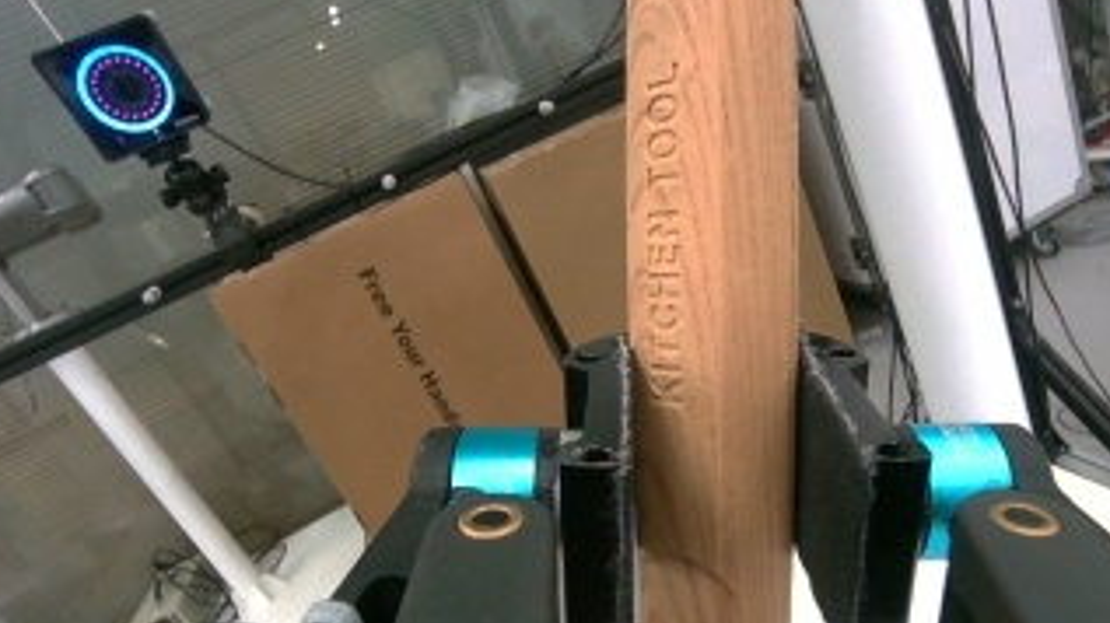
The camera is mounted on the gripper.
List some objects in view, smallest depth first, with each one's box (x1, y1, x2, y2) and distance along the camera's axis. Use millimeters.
- ring light camera: [32, 14, 210, 164], 878 mm
- brown cardboard box: [210, 175, 564, 532], 1851 mm
- brown cardboard box: [483, 108, 851, 346], 1890 mm

